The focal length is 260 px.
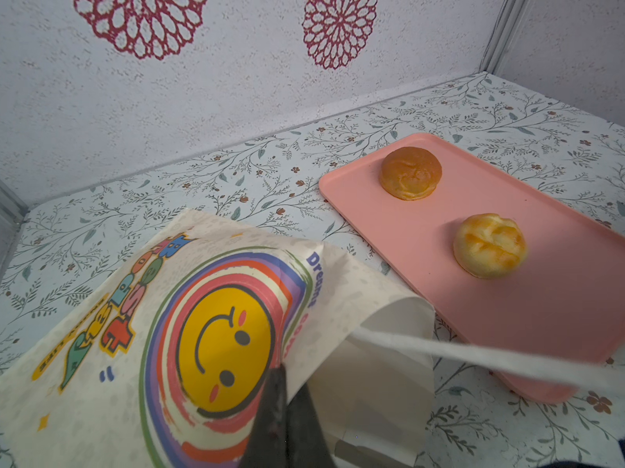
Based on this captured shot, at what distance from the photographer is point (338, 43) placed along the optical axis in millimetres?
578

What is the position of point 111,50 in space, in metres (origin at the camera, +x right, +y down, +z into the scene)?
(-0.338, -0.290, 0.406)

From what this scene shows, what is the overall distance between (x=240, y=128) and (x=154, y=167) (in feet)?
0.673

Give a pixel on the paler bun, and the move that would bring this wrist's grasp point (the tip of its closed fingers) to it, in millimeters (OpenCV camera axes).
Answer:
(490, 245), offset (218, -38, 240)

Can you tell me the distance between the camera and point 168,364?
11.5 cm

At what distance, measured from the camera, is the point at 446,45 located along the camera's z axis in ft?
2.289

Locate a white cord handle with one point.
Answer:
[500,364]

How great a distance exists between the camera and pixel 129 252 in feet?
1.265

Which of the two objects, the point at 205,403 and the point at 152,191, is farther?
the point at 152,191

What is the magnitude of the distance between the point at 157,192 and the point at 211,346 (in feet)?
1.498

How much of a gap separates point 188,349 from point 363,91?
707 millimetres

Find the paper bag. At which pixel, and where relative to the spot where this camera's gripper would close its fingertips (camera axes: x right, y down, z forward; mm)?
(114, 344), offset (-104, 11, 49)

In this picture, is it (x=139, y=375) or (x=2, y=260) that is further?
(x=2, y=260)

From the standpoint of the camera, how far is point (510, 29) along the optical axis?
0.712 metres

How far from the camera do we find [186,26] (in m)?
0.437

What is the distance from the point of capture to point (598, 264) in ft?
1.202

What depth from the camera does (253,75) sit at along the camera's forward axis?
1.761ft

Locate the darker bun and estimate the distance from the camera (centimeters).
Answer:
(411, 172), 42.2 centimeters

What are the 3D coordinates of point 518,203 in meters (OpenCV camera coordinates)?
(0.308, -0.044, 0.435)

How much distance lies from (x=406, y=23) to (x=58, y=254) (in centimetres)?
81.1

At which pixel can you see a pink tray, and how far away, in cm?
(541, 324), 31.8 cm

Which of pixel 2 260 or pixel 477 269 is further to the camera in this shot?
pixel 2 260
